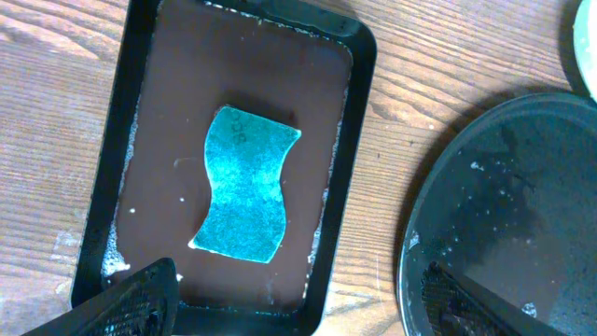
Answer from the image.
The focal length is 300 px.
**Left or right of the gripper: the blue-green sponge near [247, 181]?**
Left, I think.

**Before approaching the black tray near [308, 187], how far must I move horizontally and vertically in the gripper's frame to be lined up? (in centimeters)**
Aligning the claw with the black tray near [308, 187] in the end effector's frame takes 0.7 centimeters right and 6.7 centimeters down.

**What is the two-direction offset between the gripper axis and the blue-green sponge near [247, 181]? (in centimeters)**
Move the gripper 4.5 centimeters left and 5.2 centimeters down.

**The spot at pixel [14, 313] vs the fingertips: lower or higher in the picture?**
In the picture, the spot at pixel [14, 313] appears lower than the fingertips.

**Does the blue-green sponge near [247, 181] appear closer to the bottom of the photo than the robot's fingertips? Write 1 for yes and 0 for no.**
0.

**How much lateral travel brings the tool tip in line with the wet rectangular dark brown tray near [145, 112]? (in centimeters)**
Probably 12.8 centimeters left.

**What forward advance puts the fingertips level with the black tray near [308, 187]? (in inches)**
Around 6.8 inches forward.

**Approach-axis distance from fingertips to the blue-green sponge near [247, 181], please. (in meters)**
0.156 meters.

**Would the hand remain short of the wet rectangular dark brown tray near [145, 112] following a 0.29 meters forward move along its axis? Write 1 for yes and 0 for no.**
0

